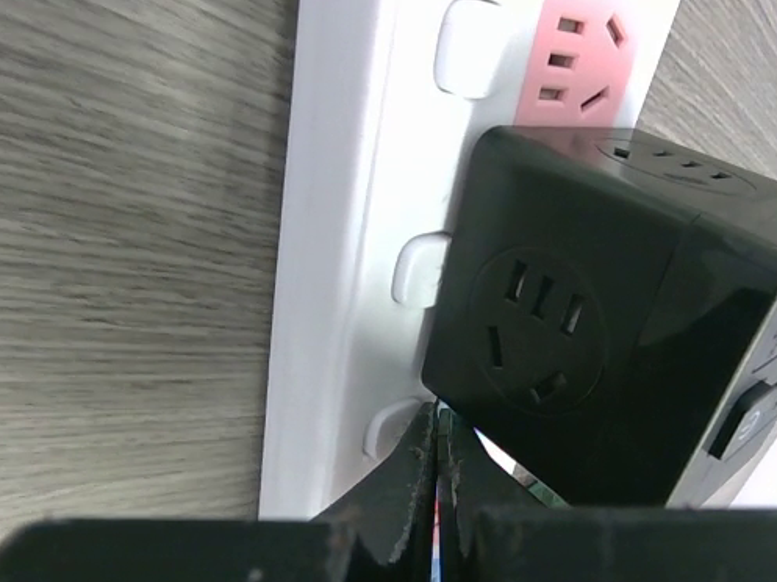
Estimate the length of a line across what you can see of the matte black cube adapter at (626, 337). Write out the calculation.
True size ~ 7.4 cm
Opposite edges: (567, 499), (694, 152)
Size in pixels = sqrt((694 - 567)**2 + (499 - 152)**2) = 370 px
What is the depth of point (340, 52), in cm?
9.9
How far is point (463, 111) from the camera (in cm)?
11.0
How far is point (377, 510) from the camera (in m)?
0.08
